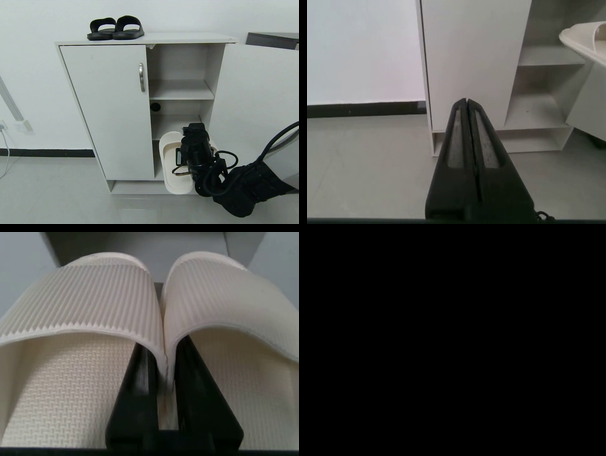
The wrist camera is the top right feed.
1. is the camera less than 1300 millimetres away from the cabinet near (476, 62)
yes
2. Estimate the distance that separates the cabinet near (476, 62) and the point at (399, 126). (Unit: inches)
21 inches
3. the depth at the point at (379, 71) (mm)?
856 millimetres
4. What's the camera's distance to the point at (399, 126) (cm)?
93 centimetres
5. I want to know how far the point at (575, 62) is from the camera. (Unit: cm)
65 centimetres
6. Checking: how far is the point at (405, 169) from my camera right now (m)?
0.77 metres
